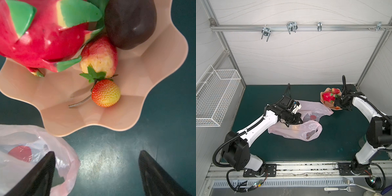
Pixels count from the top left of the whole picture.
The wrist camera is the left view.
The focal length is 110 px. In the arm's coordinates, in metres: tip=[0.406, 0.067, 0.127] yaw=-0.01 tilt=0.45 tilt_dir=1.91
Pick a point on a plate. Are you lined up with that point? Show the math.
Plate: pixel (138, 88)
Spot straight below the gripper: (103, 120)
Offset right in the picture ≈ 0.051 m
Offset up in the picture ≈ 0.056 m
Picture right, in the arm's axes = (cos(yaw), sin(yaw)) = (cos(-0.01), sin(-0.01)) = (1.000, -0.010)
Picture up, in the arm's axes = (-sin(yaw), cos(yaw)) = (0.010, 1.000)
Move = offset right × picture right + offset up × picture up = 0.051 × (1.000, -0.010) + 0.056 × (0.010, 1.000) = (0.052, 0.055) m
Goal = tip + move = (0.406, 0.067) + (0.052, 0.055) = (0.458, 0.122) m
Length of the move = √(0.052² + 0.055²) = 0.076 m
Lined up (within 0.02 m)? 0.076 ≥ 0.02, so no
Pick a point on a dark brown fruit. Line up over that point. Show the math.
Dark brown fruit: pixel (130, 22)
Spot straight below the gripper: (103, 120)
Offset right in the picture ≈ 0.035 m
Offset up in the picture ≈ 0.123 m
Picture right, in the arm's axes = (cos(yaw), sin(yaw)) = (cos(-0.01), sin(-0.01)) = (1.000, -0.010)
Picture up, in the arm's axes = (-sin(yaw), cos(yaw)) = (0.010, 1.000)
Move = offset right × picture right + offset up × picture up = 0.035 × (1.000, -0.010) + 0.123 × (0.010, 1.000) = (0.036, 0.123) m
Goal = tip + move = (0.406, 0.067) + (0.036, 0.123) = (0.442, 0.190) m
Length of the move = √(0.036² + 0.123²) = 0.128 m
Lined up already (within 0.02 m)? 0.128 ≥ 0.02, so no
